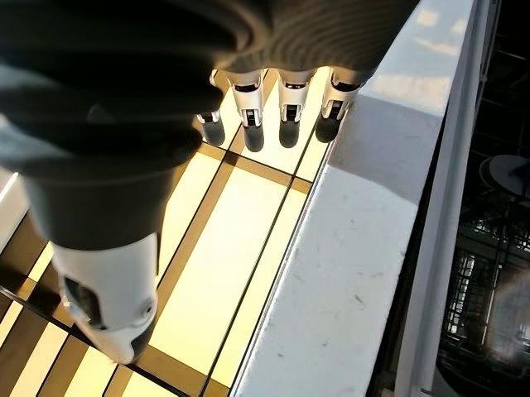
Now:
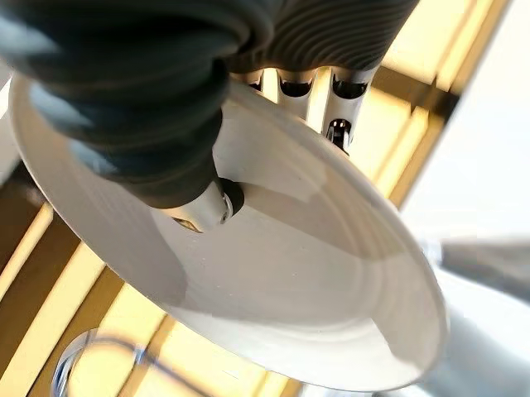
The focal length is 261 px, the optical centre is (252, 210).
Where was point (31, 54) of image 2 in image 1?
on the gripper
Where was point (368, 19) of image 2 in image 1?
on the gripper
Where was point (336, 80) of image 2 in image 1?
on the gripper
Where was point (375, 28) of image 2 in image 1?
on the gripper
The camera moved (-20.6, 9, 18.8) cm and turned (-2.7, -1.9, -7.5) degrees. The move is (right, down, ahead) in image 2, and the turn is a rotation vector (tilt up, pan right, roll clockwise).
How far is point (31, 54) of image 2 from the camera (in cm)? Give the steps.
Same point in image 1: it moves with the camera, so can't triangulate
Estimated depth ≈ 4.4 cm
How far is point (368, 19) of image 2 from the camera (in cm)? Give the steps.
Same point in image 1: it moves with the camera, so can't triangulate
Estimated depth ≈ 7.1 cm
